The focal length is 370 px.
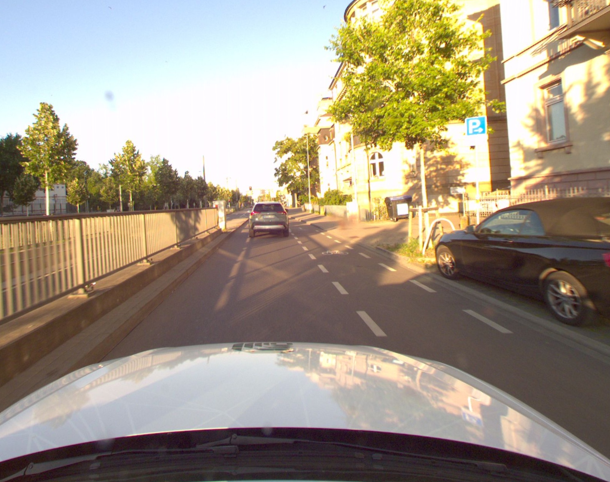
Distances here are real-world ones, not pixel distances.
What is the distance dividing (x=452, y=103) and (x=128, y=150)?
21466 mm

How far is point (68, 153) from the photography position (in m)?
15.3

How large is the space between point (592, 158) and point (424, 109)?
17.7 ft

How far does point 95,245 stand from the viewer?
4770 mm

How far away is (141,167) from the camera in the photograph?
24.5 m

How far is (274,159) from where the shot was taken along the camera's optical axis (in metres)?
63.5

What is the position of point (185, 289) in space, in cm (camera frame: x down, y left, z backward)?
(88, 225, -680)

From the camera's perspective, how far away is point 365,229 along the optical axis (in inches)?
760

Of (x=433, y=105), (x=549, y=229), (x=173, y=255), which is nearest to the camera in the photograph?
(x=549, y=229)

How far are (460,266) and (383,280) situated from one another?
141 cm

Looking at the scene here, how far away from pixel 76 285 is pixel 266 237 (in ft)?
43.8

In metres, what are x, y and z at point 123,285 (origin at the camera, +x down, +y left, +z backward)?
(0.66, 2.70, -5.27)

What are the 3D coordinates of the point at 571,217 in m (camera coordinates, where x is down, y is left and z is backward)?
(-0.32, -3.18, -5.00)

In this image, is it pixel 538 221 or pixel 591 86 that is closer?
pixel 538 221

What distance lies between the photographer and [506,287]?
238 inches

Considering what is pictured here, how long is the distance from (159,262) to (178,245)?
2231mm

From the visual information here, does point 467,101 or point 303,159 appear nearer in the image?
point 467,101

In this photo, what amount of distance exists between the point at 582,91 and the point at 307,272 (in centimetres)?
979

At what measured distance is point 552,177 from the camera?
1311 centimetres

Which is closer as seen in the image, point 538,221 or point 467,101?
point 538,221

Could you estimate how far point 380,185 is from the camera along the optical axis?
27182 millimetres

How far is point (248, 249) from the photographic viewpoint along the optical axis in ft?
43.5

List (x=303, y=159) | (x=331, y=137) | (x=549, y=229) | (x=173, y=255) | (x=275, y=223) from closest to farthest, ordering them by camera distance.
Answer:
(x=549, y=229), (x=173, y=255), (x=275, y=223), (x=331, y=137), (x=303, y=159)
